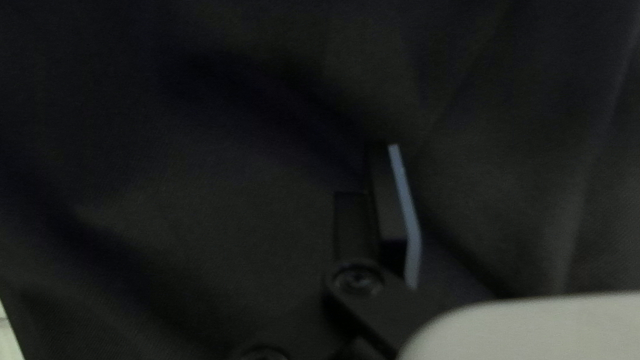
Prompt: In this photo, does the spot at (344, 290) lie less than 4 centimetres from the point the shot was taken from?
(A) Yes (B) No
Response: (B) No

Prompt: From the spot at (559, 289), how far is the spot at (344, 290)?
(A) 32.3 centimetres (B) 16.1 centimetres (C) 22.8 centimetres (D) 11.4 centimetres
Response: (D) 11.4 centimetres

Prompt: I want to know how far the spot at (19, 24) is from the spot at (53, 134).
(A) 16.3 centimetres (B) 3.5 centimetres (C) 7.6 centimetres
Response: (B) 3.5 centimetres

